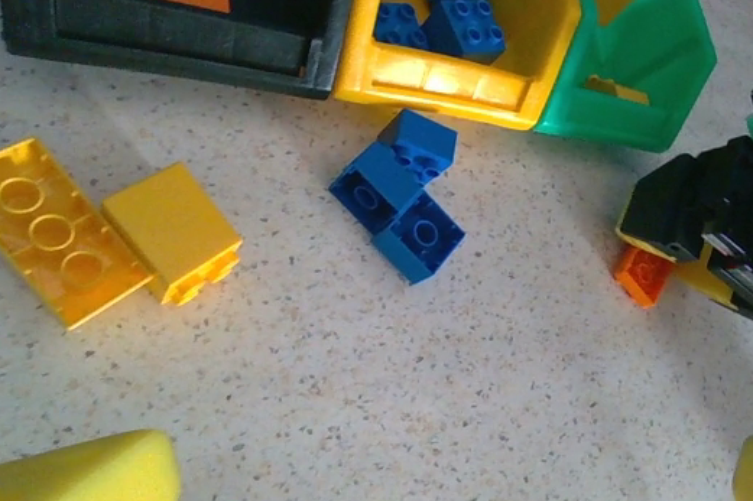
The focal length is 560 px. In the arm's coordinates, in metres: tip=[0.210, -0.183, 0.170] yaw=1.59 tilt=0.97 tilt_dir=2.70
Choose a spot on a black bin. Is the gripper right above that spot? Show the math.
Black bin: at (172, 33)
Spot straight below the gripper: (233, 463)
Gap right in the image ≈ -0.054 m
Gap up in the image ≈ 0.156 m
Image right, in the arm's axes = (cos(yaw), sin(yaw)) = (cos(1.59), sin(1.59)) = (-0.019, 1.000)
Image up, in the arm's axes = (-sin(yaw), cos(yaw)) = (-1.000, -0.019)
Move = gap right × image right + gap up × image up = -0.054 × (-0.019, 1.000) + 0.156 × (-1.000, -0.019) = (-0.155, -0.057) m
Target = tip + move = (0.210, -0.183) + (-0.155, -0.057) = (0.055, -0.240) m
Distance to move = √((-0.155)² + (-0.057)²) = 0.165 m
Lined up (within 0.02 m)? 0.165 ≥ 0.02, so no
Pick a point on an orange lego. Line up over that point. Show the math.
Orange lego: at (643, 272)
Spot straight below the gripper: (233, 463)
Gap right in the image ≈ 0.236 m
Gap up in the image ≈ 0.120 m
Image right, in the arm's axes = (cos(yaw), sin(yaw)) = (cos(1.59), sin(1.59)) = (-0.019, 1.000)
Image up, in the arm's axes = (-sin(yaw), cos(yaw)) = (-1.000, -0.019)
Move = gap right × image right + gap up × image up = 0.236 × (-0.019, 1.000) + 0.120 × (-1.000, -0.019) = (-0.124, 0.234) m
Target = tip + move = (0.210, -0.183) + (-0.124, 0.234) = (0.086, 0.051) m
Distance to move = √((-0.124)² + 0.234²) = 0.265 m
Lined up to begin with (within 0.02 m)? 0.265 ≥ 0.02, so no
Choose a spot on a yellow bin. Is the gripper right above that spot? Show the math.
Yellow bin: at (447, 77)
Spot straight below the gripper: (233, 463)
Gap right in the image ≈ 0.066 m
Gap up in the image ≈ 0.181 m
Image right, in the arm's axes = (cos(yaw), sin(yaw)) = (cos(1.59), sin(1.59)) = (-0.019, 1.000)
Image up, in the arm's axes = (-sin(yaw), cos(yaw)) = (-1.000, -0.019)
Move = gap right × image right + gap up × image up = 0.066 × (-0.019, 1.000) + 0.181 × (-1.000, -0.019) = (-0.182, 0.063) m
Target = tip + move = (0.210, -0.183) + (-0.182, 0.063) = (0.028, -0.120) m
Distance to move = √((-0.182)² + 0.063²) = 0.193 m
Lined up (within 0.02 m)? 0.193 ≥ 0.02, so no
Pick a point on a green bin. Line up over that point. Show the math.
Green bin: at (664, 41)
Spot straight below the gripper: (233, 463)
Gap right in the image ≈ 0.228 m
Gap up in the image ≈ 0.271 m
Image right, in the arm's axes = (cos(yaw), sin(yaw)) = (cos(1.59), sin(1.59)) = (-0.019, 1.000)
Image up, in the arm's axes = (-sin(yaw), cos(yaw)) = (-1.000, -0.019)
Move = gap right × image right + gap up × image up = 0.228 × (-0.019, 1.000) + 0.271 × (-1.000, -0.019) = (-0.275, 0.223) m
Target = tip + move = (0.210, -0.183) + (-0.275, 0.223) = (-0.065, 0.040) m
Distance to move = √((-0.275)² + 0.223²) = 0.354 m
Lined up to begin with (within 0.02 m)? 0.354 ≥ 0.02, so no
